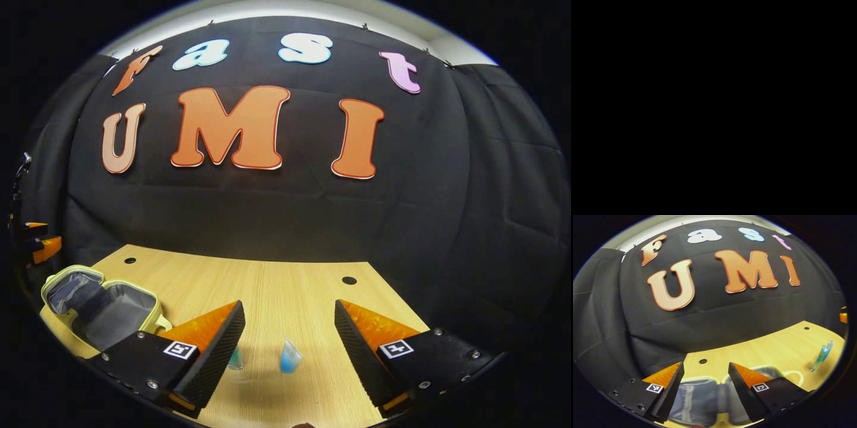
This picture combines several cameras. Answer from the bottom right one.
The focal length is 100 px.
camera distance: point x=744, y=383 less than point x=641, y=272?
Yep.
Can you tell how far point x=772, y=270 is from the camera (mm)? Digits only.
475
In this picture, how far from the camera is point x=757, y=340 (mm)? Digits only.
698
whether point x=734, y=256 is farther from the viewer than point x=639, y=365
Nope.
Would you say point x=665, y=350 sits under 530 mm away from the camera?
Nope.
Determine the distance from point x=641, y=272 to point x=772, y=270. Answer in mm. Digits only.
937
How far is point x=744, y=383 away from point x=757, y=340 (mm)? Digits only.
700
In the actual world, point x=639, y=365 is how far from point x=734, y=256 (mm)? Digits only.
1188
